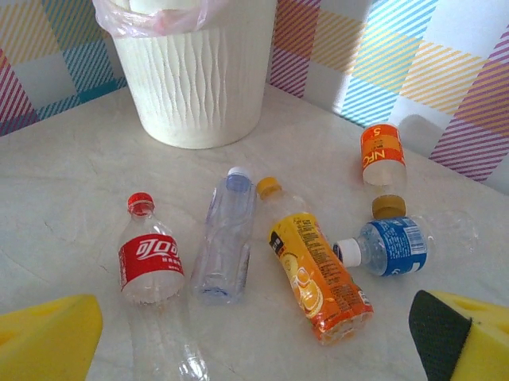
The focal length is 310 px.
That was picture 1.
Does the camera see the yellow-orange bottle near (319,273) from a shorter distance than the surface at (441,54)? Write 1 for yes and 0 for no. 1
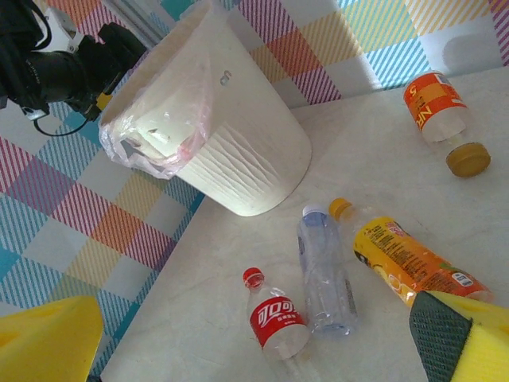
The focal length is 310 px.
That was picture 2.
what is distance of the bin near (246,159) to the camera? 498 millimetres.
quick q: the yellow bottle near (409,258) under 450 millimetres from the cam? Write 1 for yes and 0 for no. 1
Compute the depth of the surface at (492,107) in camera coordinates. 404 millimetres.
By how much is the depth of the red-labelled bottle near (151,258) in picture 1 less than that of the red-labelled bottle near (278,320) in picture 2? 63 millimetres.
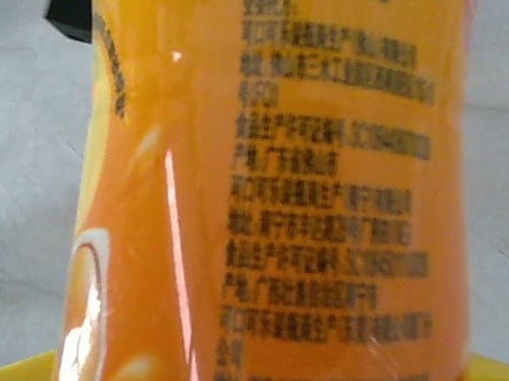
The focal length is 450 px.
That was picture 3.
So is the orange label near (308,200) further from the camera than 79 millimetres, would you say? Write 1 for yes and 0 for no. 0
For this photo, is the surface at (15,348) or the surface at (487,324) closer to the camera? The surface at (487,324).
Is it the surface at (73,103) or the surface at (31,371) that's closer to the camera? The surface at (31,371).
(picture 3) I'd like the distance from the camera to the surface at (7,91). 398 millimetres.
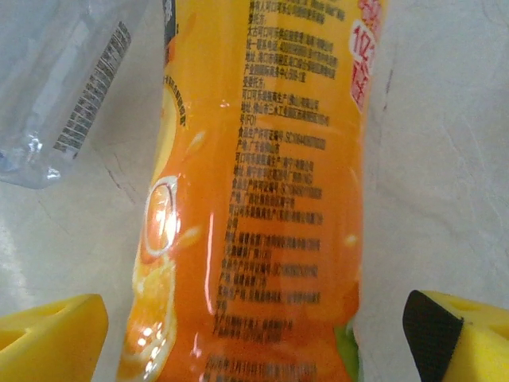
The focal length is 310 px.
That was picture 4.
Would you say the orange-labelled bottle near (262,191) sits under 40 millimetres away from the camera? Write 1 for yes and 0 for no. 0
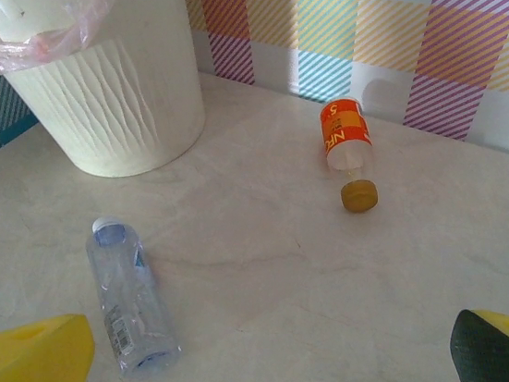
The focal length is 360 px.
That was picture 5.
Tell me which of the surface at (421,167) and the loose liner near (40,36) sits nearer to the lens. The loose liner near (40,36).
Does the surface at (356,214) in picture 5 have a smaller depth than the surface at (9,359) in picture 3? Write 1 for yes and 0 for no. 0
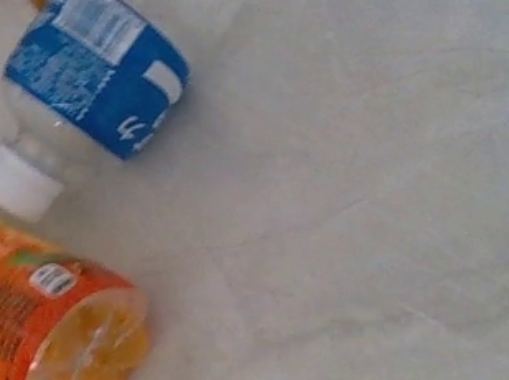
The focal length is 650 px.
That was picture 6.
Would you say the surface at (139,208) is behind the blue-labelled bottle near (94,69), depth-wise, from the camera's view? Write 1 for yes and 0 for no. 1
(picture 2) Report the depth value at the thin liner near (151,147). 462 millimetres.
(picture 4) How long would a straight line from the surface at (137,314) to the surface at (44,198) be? 75 millimetres.
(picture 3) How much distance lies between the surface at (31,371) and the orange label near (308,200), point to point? 56 millimetres.
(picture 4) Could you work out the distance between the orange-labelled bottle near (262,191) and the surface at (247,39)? 30 millimetres.
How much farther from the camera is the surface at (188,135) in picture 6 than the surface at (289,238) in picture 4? 217 millimetres.
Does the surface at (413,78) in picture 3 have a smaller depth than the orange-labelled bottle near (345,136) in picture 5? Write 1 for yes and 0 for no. 1
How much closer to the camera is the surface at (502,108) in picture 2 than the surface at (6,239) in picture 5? 74 millimetres.
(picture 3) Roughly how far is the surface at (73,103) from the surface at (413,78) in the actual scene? 348 millimetres.
